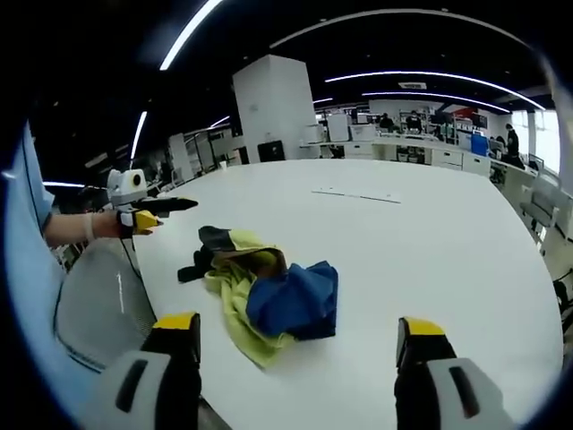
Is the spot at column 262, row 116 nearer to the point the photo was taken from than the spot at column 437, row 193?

No.

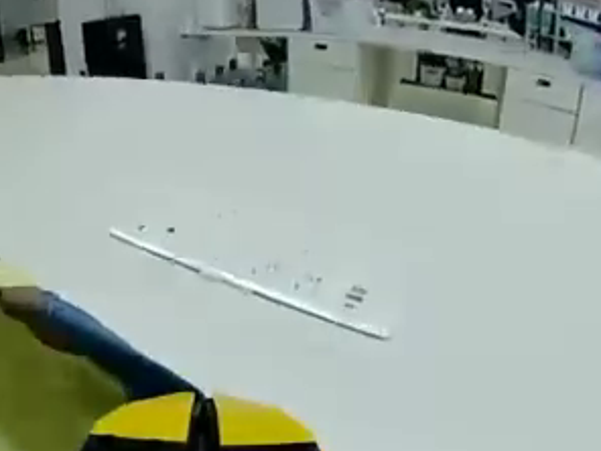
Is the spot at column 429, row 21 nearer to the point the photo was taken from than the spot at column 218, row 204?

No.

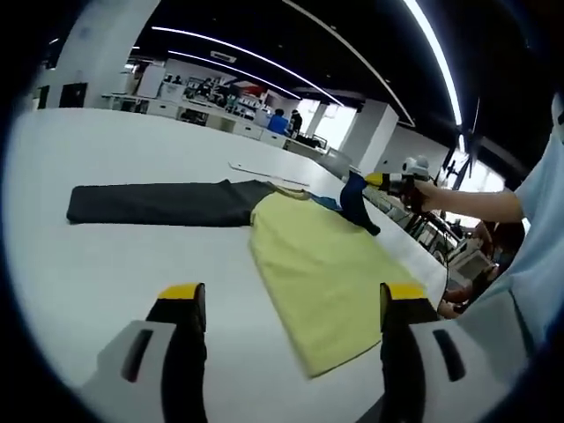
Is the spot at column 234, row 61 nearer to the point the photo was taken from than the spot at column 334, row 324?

No.

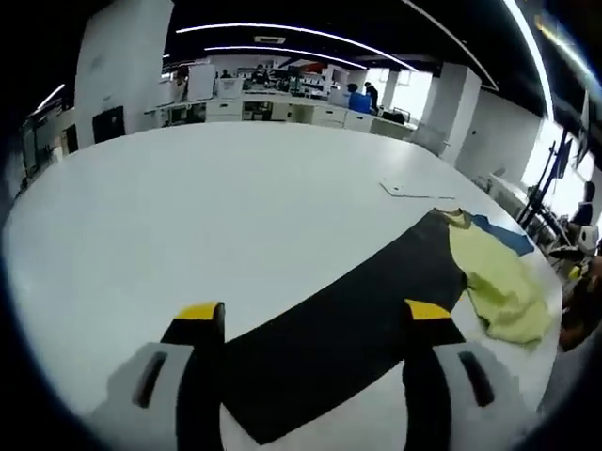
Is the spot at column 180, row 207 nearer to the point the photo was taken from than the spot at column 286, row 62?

Yes.

